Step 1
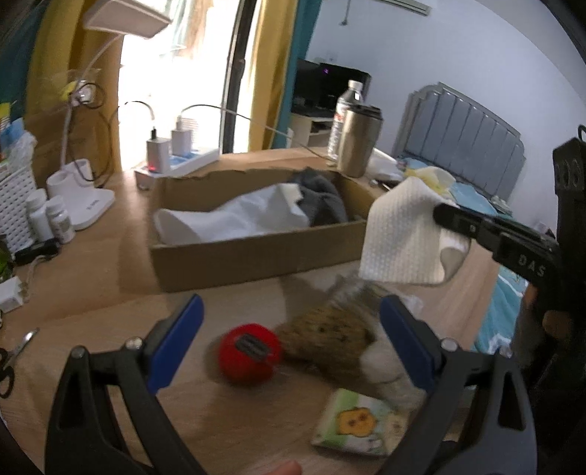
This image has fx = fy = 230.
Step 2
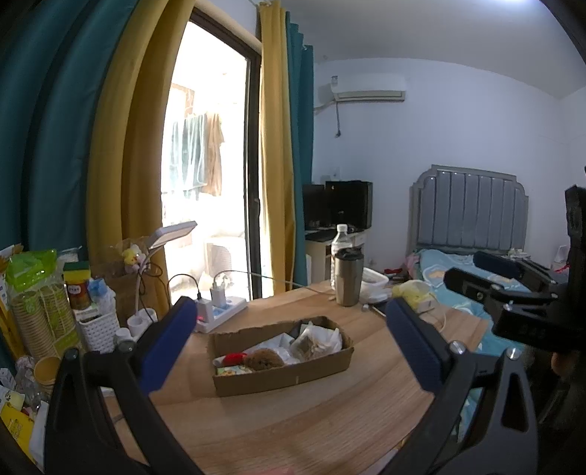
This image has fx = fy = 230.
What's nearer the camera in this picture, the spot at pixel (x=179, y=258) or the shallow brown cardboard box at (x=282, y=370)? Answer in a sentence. The shallow brown cardboard box at (x=282, y=370) sits closer.
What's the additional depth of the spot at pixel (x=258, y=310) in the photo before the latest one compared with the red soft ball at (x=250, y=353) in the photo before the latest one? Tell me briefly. 6.0 cm.
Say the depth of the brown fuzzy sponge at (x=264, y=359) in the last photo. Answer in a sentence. The camera is 36.0 cm from the brown fuzzy sponge at (x=264, y=359) in the last photo.
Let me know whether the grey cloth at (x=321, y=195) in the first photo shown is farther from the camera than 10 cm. yes
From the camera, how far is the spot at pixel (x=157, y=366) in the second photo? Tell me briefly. Roughly 6.8 cm from the viewpoint.
